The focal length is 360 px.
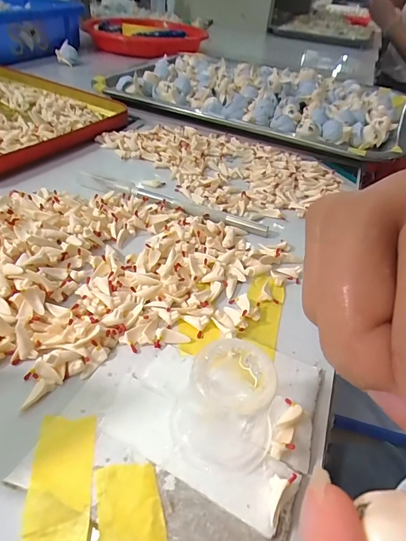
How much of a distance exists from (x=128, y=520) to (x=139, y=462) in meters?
0.018

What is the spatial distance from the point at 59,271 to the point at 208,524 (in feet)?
0.445

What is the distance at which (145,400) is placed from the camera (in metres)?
0.142

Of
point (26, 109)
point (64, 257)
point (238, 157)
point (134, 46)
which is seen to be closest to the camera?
point (64, 257)

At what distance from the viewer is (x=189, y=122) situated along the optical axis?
0.384m

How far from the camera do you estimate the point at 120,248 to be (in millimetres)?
223

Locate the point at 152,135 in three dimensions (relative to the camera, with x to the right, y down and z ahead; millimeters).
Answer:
(-46, -123, 328)

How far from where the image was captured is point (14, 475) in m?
0.121

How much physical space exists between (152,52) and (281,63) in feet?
1.909

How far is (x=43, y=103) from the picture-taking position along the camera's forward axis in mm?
387

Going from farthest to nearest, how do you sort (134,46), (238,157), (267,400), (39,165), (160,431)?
(134,46), (238,157), (39,165), (160,431), (267,400)

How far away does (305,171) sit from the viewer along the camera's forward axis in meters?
0.311

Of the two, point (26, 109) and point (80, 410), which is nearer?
point (80, 410)

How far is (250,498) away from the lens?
0.120m

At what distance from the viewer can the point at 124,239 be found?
0.749ft

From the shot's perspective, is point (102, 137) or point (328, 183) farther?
point (102, 137)

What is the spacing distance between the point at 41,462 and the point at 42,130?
0.277 m

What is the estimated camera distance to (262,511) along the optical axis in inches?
4.64

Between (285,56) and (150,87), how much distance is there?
2.419 feet

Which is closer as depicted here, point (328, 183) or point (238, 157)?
point (328, 183)

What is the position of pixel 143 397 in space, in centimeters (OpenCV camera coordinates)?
(-2.3, 5.0, 14.3)

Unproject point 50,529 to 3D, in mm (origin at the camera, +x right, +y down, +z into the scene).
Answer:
(-47, 80, 112)

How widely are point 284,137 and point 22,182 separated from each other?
0.234m
